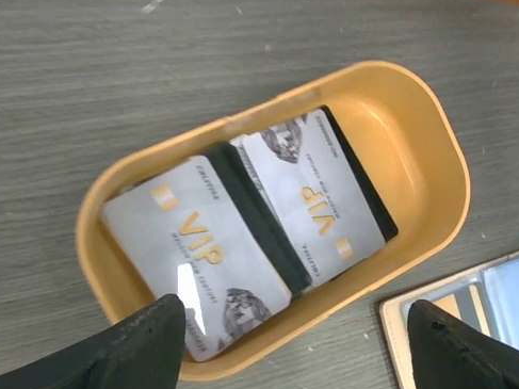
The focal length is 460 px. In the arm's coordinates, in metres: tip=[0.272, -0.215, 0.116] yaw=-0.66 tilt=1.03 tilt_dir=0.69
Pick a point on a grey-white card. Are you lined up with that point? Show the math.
Grey-white card: pixel (175, 223)
Where the gripper would land if lowered straight down: (241, 307)
Error right in the picture: about -0.032 m
Error up in the picture: about 0.040 m
Picture right, in the arm's axes = (cos(yaw), sin(yaw)) = (cos(-0.66), sin(-0.66)) = (0.790, -0.613)
Picture up, in the arm's axes = (-sin(yaw), cos(yaw)) = (0.613, 0.790)
Move = error right * picture right + error up * picture up = -0.032 * (0.790, -0.613) + 0.040 * (0.613, 0.790) = (-0.001, 0.051) m
New position = tip + move = (0.272, -0.215) + (-0.001, 0.051) = (0.271, -0.164) m
Length of the move = sqrt((-0.001)^2 + 0.051^2) = 0.051 m
Lined up (within 0.02 m)? 0.051 >= 0.02, so no
